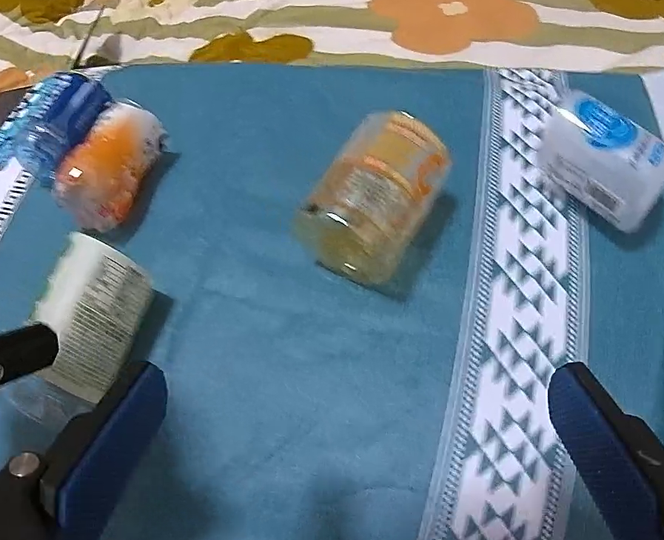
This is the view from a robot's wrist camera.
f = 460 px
> Quick one: depth of the spot at (557,172)? (Unit: centimetres)
24.3 centimetres
> what depth is the spot at (64,193) at
(Unit: centimetres)
26.7 centimetres
> What distance separates the spot at (103,258) from the camera? (Unit: centimetres)
22.5 centimetres
> Find the depth of the spot at (366,533). (Unit: centimetres)
19.6 centimetres
> How far away does the spot at (393,1) sit from the point where this was shot? (Unit: centimetres)
69.6 centimetres
> Tell me how far it is between the spot at (366,533) and the spot at (103,258). (Unit: centimetres)
19.6 centimetres
> The spot at (559,349) vs the spot at (570,198), which is nearer the lens?
the spot at (559,349)
